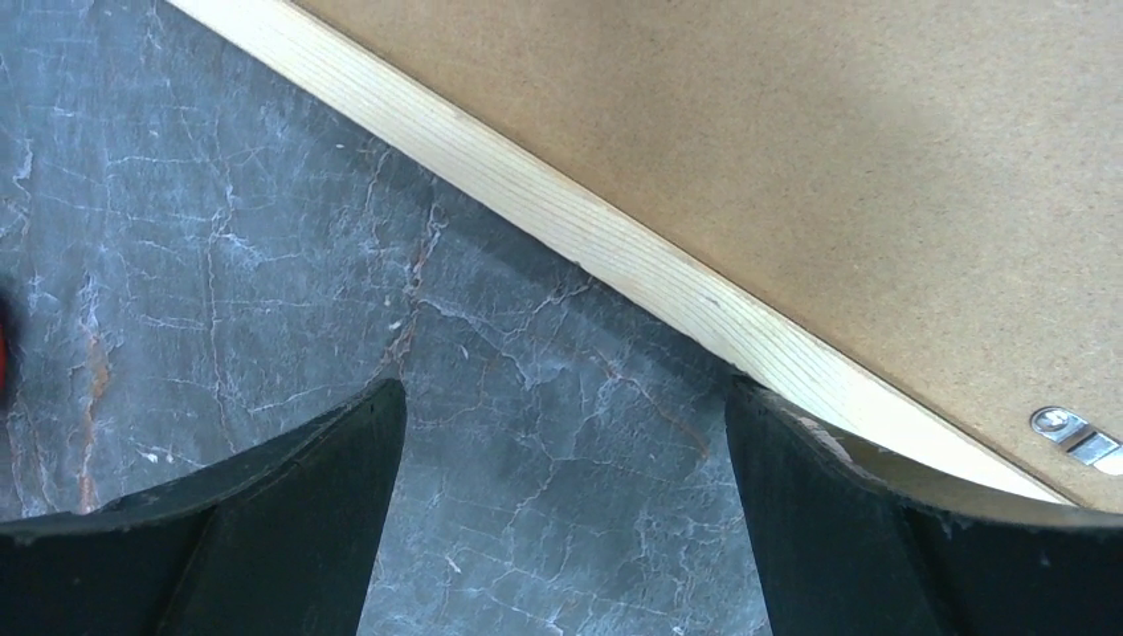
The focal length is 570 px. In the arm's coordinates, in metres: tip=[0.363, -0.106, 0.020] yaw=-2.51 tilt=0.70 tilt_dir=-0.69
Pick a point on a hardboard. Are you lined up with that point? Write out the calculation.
Hardboard: at (864, 145)
Going straight down, the gripper lands at: (570, 379)
Gap right in the image ≈ 0.068 m
Gap up in the image ≈ 0.061 m
Image right, in the arm's axes = (cos(yaw), sin(yaw)) = (cos(-2.51), sin(-2.51)) = (-0.807, -0.590)
Image up, in the arm's axes = (-sin(yaw), cos(yaw)) = (0.590, -0.807)
Move = gap right × image right + gap up × image up = 0.068 × (-0.807, -0.590) + 0.061 × (0.590, -0.807) = (-0.019, -0.089) m
Target = tip + move = (0.363, -0.106) + (-0.019, -0.089) = (0.344, -0.195) m
Length of the move = √((-0.019)² + (-0.089)²) = 0.091 m
Lined up (within 0.02 m)? 0.091 ≥ 0.02, so no
